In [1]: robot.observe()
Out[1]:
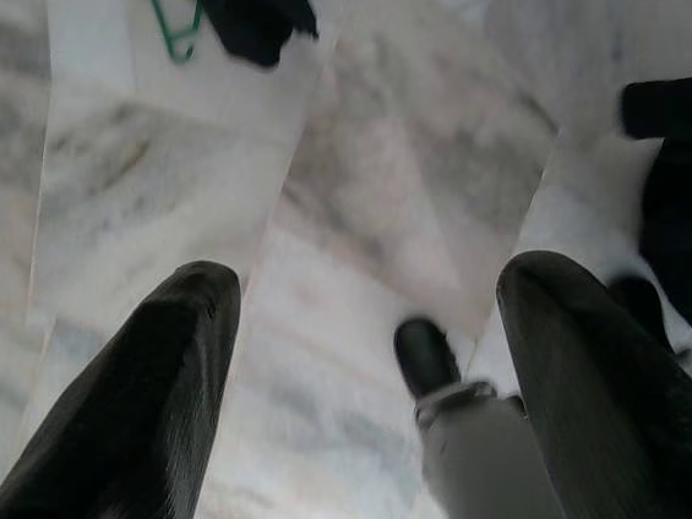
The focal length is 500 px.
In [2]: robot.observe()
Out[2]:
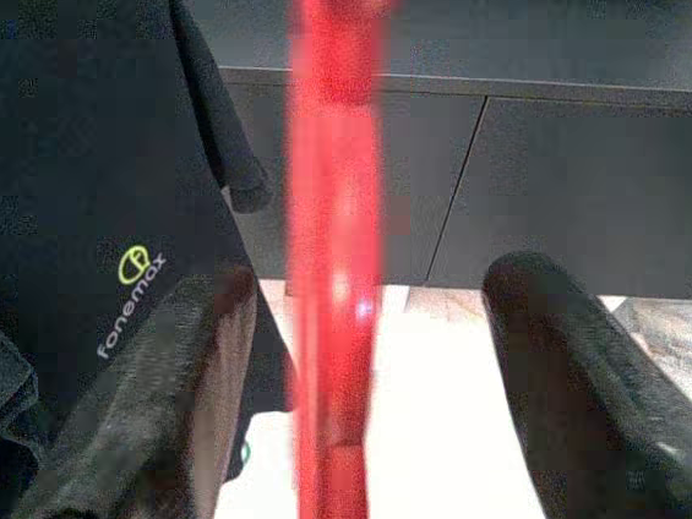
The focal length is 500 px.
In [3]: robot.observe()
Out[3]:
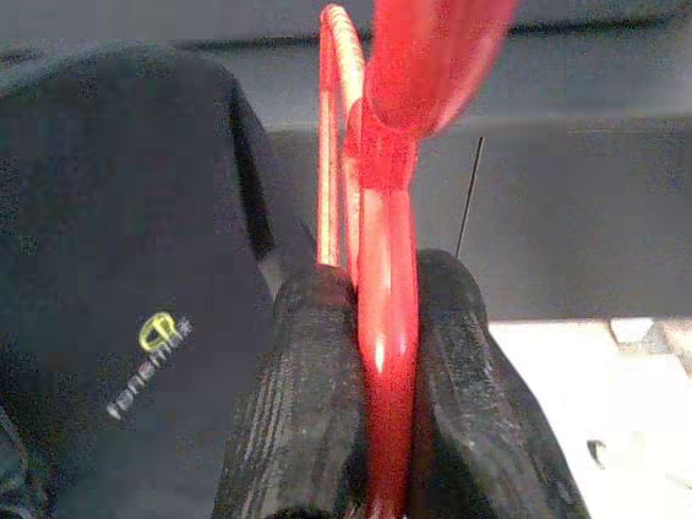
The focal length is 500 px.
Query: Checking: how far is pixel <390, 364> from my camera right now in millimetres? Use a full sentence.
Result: From the look of it, pixel <390, 364> is 66mm from the camera.
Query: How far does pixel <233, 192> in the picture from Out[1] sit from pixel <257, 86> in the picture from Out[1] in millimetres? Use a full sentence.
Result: The straight-line distance between pixel <257, 86> in the picture from Out[1] and pixel <233, 192> in the picture from Out[1] is 141mm.
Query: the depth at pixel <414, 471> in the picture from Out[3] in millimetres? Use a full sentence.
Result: From where the picture was taken, pixel <414, 471> in the picture from Out[3] is about 65mm away.
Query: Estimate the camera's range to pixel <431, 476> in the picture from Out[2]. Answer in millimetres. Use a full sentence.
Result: The distance from the camera to pixel <431, 476> in the picture from Out[2] is 758mm.
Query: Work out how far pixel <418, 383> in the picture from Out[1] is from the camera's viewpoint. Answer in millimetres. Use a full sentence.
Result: In camera coordinates, pixel <418, 383> in the picture from Out[1] has a depth of 589mm.
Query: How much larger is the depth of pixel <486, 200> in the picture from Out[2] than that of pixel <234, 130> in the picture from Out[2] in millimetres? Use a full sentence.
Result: Relative to pixel <234, 130> in the picture from Out[2], pixel <486, 200> in the picture from Out[2] is further back by 179mm.
